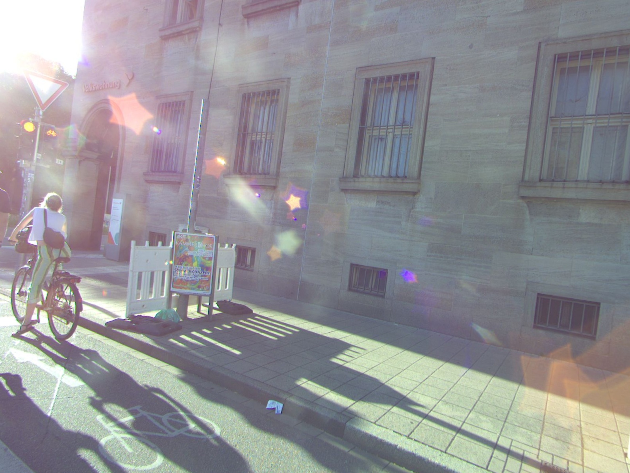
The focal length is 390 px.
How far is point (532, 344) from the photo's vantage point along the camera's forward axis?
582 centimetres

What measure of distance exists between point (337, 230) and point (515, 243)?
3.33 m

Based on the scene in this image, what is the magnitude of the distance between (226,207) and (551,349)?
746 cm

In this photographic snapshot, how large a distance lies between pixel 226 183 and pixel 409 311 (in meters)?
5.41

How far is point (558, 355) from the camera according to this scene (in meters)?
5.61

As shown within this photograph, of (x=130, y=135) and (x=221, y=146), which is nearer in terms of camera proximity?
(x=221, y=146)

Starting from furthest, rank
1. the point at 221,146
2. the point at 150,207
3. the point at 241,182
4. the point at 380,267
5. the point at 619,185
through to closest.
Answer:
the point at 150,207 → the point at 221,146 → the point at 241,182 → the point at 380,267 → the point at 619,185

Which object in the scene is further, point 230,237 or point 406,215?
point 230,237

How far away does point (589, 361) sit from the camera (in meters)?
5.41

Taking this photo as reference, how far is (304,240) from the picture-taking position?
8.42 meters

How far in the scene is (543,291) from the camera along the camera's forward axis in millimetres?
5820

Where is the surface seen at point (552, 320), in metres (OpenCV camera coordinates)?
(3.70, 1.25, 5.84)

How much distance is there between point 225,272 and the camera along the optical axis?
699 centimetres

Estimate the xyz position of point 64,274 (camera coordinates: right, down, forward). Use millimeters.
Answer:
(-3058, 449, 4900)

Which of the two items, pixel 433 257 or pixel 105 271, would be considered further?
pixel 105 271

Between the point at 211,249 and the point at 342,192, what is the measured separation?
3.13 meters

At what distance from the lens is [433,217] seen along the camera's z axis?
22.6 ft

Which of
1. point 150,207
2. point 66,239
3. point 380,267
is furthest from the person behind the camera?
point 150,207

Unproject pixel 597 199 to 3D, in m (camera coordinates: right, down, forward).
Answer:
(4.11, -0.52, 5.46)

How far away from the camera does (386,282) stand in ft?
24.5

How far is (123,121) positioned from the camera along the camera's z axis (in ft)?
41.6

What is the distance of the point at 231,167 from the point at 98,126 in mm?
7398

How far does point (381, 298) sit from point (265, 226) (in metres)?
3.25
